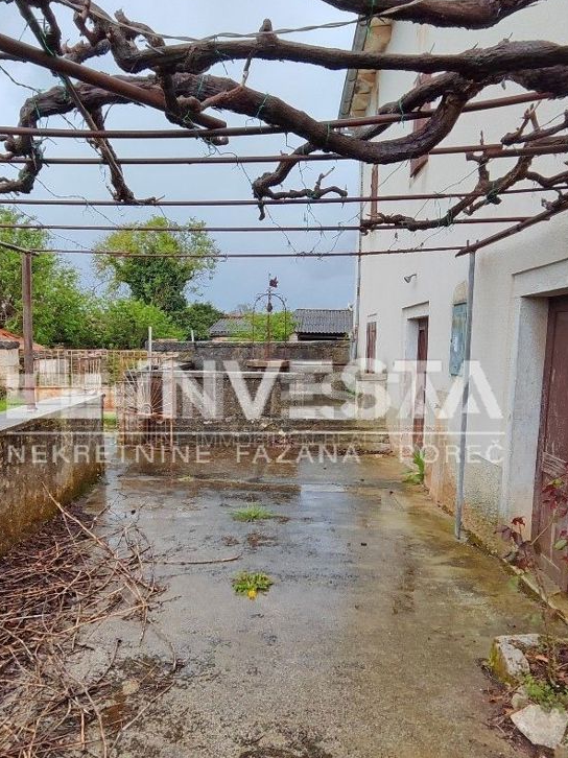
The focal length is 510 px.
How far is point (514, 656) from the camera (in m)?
2.699
